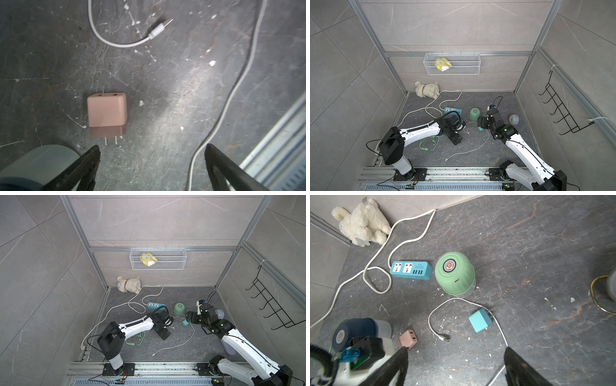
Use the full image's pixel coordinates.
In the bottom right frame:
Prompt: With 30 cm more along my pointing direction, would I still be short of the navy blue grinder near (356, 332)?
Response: No.

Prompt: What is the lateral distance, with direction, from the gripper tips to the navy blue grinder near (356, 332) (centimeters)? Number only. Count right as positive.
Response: -26.2

